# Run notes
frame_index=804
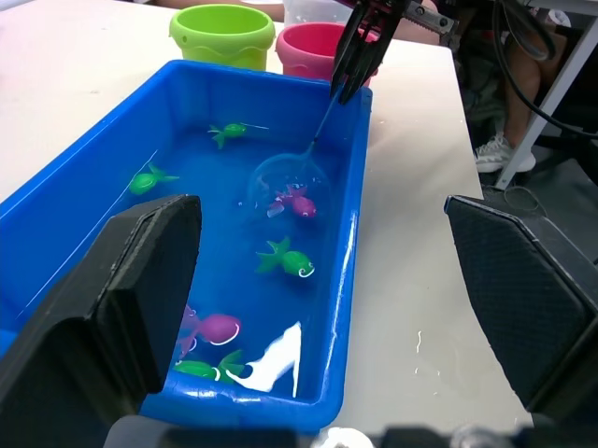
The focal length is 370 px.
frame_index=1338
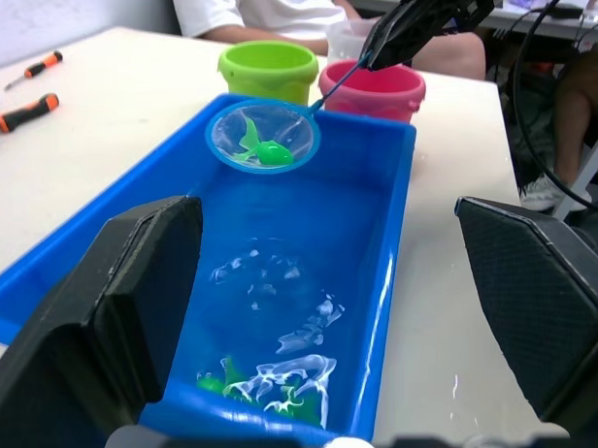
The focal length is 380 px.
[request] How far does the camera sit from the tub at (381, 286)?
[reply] 20.2 cm
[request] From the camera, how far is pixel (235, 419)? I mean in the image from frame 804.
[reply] 14.0 cm
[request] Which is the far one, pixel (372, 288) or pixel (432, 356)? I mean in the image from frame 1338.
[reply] pixel (432, 356)
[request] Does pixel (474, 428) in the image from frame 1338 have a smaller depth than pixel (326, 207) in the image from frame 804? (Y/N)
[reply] Y
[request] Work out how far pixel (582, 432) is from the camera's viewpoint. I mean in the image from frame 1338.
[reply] 6.0 cm
